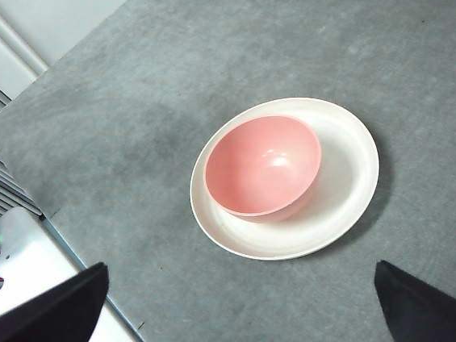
From the end effector fingertips to the white plate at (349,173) it is 27.8 cm.
The bowl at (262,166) lies to the gripper's right.
Measured along the approach axis, the fingertips are short of the bowl by 28.4 cm.
